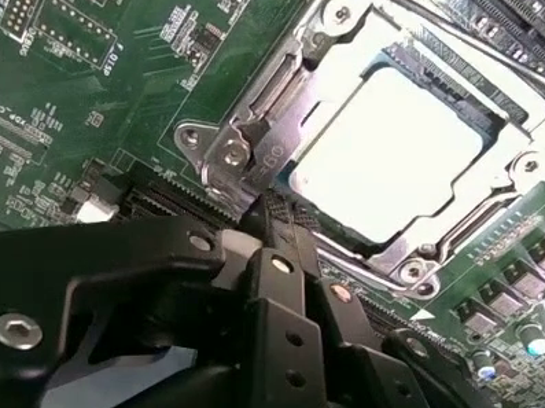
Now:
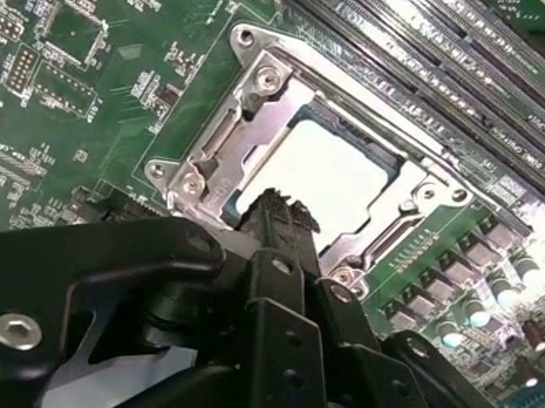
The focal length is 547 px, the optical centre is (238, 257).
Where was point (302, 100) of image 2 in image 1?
[381, 43]
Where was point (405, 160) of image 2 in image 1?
[505, 122]
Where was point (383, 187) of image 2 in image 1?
[475, 157]
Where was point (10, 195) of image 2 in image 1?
[7, 170]
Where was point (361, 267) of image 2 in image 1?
[436, 258]
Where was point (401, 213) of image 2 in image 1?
[492, 191]
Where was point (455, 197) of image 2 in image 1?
out of view
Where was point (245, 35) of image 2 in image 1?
out of view
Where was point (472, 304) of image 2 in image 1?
out of view
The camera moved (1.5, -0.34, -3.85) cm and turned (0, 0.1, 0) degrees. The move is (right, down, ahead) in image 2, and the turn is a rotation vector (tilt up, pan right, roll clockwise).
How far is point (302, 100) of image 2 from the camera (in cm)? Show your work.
Match in image 1: (381, 43)
Lens distortion: small
Without the rotation = (381, 43) rotated by (0, -0.1, 0) degrees = (380, 43)
Shift in x = 380 - 302 = 78 px
Pixels from centre = 380 - 238 = 142 px
Depth = (focal length * move right - pixels from centre * move ahead) / shift = (547 * 1.5 - 142 * (-3.85)) / 78 = (820.5 - (-546.7)) / 78 = 1367.2 / 78 = 17.5 cm
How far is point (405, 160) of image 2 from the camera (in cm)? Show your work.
Match in image 1: (505, 122)
Lens distortion: small
Without the rotation = (505, 122) rotated by (0, -0.1, 0) degrees = (504, 122)
Shift in x = 504 - 405 = 99 px
Pixels from centre = 504 - 238 = 266 px
Depth = (focal length * move right - pixels from centre * move ahead) / shift = (547 * 1.5 - 266 * (-3.85)) / 99 = (820.5 - (-1024.1)) / 99 = 1844.6 / 99 = 18.6 cm
